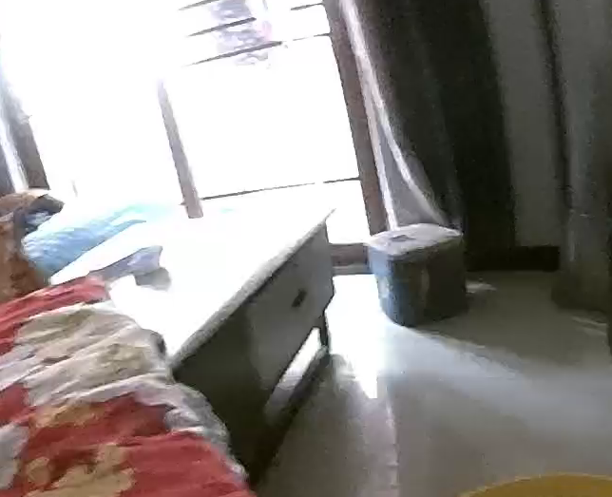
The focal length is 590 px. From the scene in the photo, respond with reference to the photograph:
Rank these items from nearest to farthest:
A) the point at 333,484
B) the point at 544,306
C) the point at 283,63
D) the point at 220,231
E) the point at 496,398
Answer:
1. the point at 333,484
2. the point at 496,398
3. the point at 220,231
4. the point at 544,306
5. the point at 283,63

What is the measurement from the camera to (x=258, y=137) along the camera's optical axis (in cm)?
246.6

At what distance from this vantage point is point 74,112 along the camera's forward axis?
259.2cm

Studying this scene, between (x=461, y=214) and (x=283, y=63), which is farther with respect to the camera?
(x=283, y=63)

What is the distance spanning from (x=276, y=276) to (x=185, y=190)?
1.381 m

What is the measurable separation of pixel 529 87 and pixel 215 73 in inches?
50.05

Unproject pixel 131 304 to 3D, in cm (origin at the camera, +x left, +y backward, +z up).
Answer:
(34.7, -112.9, -10.7)

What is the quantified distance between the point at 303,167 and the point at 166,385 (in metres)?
2.073

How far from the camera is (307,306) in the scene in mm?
1462

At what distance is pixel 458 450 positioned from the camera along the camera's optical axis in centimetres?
118.2

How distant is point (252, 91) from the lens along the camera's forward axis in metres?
2.402

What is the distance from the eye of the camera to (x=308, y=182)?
2.479 meters

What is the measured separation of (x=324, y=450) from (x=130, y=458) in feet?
3.224

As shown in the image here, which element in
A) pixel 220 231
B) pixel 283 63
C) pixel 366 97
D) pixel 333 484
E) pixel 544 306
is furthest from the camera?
pixel 283 63

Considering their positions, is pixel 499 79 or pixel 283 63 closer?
pixel 499 79

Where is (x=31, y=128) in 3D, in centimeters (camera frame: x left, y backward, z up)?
(129.5, -261.7, 64.9)

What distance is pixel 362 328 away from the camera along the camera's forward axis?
72.27 inches

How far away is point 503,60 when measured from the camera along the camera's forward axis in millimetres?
1823

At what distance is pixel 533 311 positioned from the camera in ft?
5.771

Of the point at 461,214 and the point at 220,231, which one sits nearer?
the point at 220,231

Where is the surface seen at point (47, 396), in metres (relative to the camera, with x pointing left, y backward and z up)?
(0.206, -0.424, -0.114)

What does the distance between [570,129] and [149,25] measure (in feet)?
5.640

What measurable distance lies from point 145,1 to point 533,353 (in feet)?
6.709
